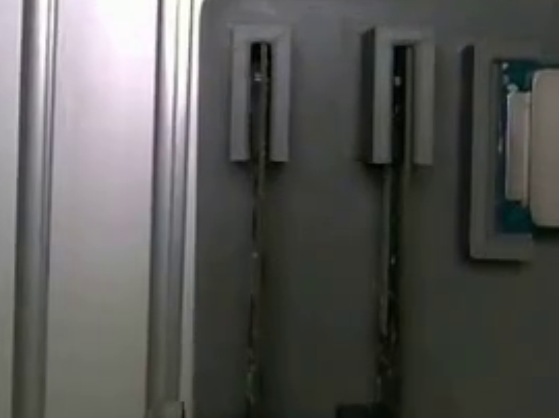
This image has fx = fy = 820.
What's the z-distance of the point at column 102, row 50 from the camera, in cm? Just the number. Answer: 23.1
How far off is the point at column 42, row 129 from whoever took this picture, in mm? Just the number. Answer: 234
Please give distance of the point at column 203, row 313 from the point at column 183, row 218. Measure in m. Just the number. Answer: 0.028
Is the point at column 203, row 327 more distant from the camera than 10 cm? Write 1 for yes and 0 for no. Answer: 1
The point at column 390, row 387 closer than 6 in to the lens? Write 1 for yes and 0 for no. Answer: 0
